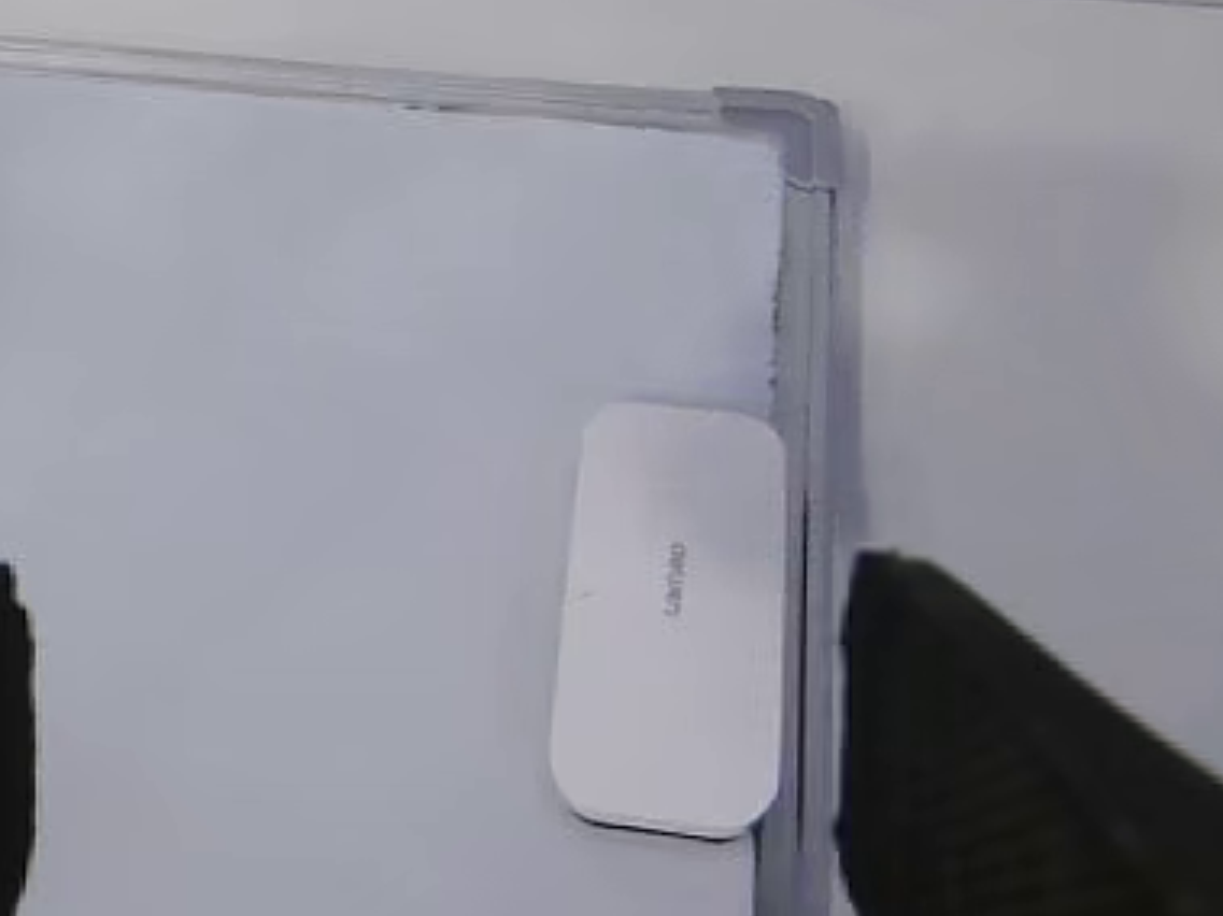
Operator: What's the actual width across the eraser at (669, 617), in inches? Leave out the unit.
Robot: 2.5
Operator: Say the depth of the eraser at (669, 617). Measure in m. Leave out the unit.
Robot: 0.458
